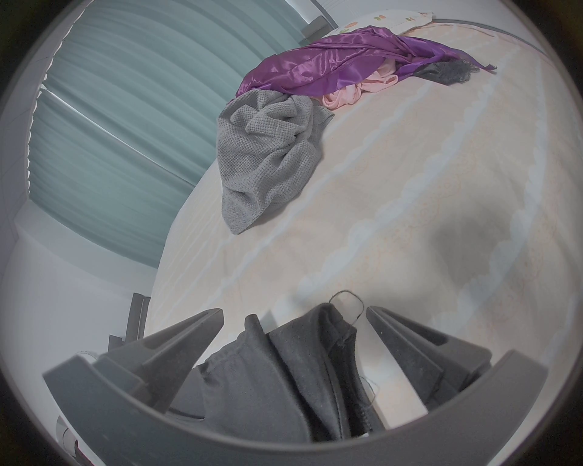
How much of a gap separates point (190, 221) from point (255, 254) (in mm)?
536

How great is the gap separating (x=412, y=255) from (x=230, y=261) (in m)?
0.213

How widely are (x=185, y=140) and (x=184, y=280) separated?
4.334ft

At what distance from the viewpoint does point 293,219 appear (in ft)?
0.546

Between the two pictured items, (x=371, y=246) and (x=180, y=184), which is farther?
(x=180, y=184)

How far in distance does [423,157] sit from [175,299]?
21.14 inches

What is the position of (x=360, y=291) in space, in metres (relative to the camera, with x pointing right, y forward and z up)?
(0.046, 0.095, -0.039)

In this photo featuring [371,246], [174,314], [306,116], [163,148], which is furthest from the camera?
[163,148]

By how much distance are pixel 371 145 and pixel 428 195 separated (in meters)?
0.083

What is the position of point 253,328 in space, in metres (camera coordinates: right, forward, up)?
(-0.033, 0.122, -0.083)

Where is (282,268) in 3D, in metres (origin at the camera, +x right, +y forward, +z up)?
(-0.008, 0.148, -0.034)

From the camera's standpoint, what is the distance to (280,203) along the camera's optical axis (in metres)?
0.177

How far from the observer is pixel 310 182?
6.85 inches

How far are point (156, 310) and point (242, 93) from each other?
79.5 centimetres

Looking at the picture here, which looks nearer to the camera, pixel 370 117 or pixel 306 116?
pixel 370 117

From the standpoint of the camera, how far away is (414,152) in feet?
0.343

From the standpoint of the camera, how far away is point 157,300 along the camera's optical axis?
0.537 meters

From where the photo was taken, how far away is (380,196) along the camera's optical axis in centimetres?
11.3

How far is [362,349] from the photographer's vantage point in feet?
0.259

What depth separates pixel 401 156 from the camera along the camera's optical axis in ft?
0.370

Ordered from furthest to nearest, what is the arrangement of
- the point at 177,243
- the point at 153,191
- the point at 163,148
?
the point at 153,191, the point at 163,148, the point at 177,243

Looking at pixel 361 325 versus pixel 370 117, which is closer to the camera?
pixel 361 325

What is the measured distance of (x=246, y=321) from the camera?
0.131m
